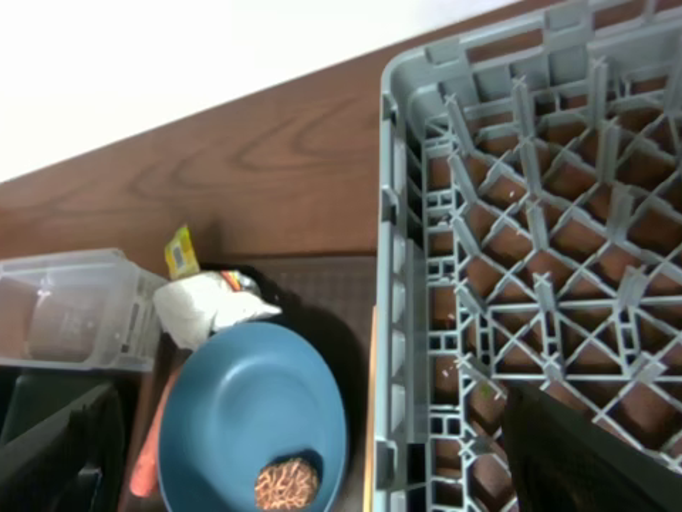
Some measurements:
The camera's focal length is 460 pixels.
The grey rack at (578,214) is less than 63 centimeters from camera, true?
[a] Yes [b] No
[a] Yes

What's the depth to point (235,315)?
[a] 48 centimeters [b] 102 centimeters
[a] 48 centimeters

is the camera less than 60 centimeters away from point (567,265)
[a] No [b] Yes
[b] Yes

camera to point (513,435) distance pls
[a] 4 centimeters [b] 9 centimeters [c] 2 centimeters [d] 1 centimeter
[b] 9 centimeters

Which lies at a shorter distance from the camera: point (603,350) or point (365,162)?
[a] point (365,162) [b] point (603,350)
[b] point (603,350)

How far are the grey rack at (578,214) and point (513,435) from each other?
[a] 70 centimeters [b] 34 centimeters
[b] 34 centimeters

